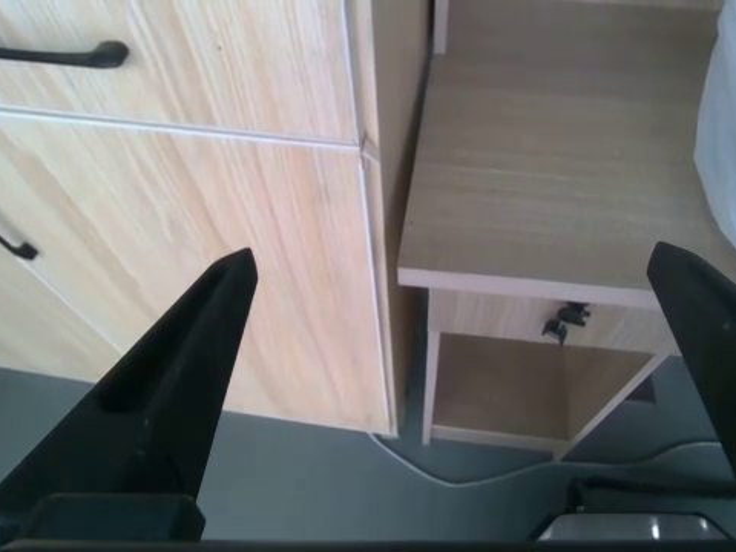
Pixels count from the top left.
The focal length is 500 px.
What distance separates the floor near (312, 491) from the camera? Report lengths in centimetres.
105

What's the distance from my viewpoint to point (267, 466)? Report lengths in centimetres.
108

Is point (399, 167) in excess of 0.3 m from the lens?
Yes.

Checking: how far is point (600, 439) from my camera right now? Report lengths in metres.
1.05

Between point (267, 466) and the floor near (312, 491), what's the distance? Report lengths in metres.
0.11

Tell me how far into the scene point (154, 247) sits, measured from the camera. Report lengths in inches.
22

